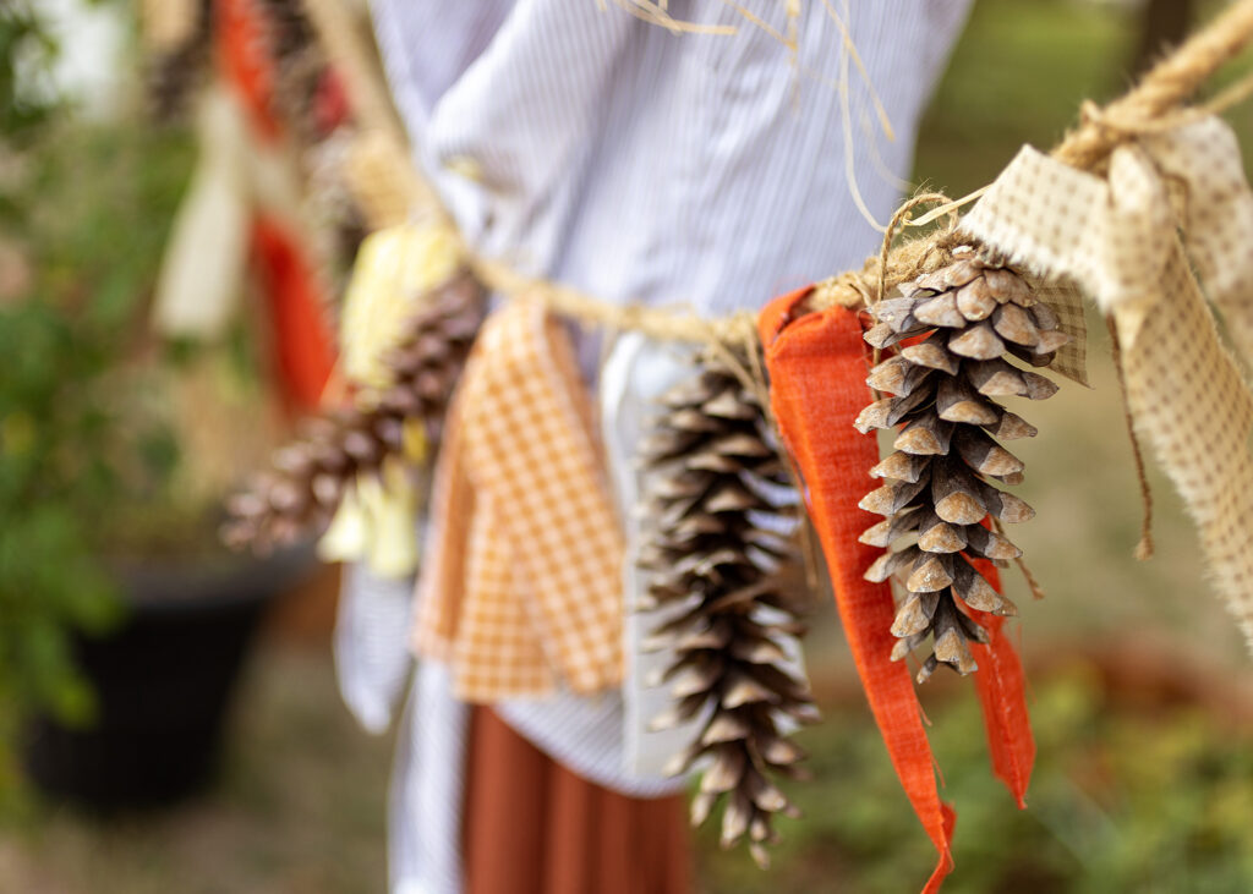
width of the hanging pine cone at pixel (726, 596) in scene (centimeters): 5
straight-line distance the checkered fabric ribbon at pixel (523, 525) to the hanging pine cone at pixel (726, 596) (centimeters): 12
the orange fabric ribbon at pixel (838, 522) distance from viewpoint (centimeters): 44
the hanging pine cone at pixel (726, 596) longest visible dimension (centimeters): 16
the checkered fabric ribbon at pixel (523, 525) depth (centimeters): 59
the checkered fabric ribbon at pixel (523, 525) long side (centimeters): 14
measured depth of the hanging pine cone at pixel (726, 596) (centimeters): 50
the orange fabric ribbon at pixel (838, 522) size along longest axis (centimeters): 16
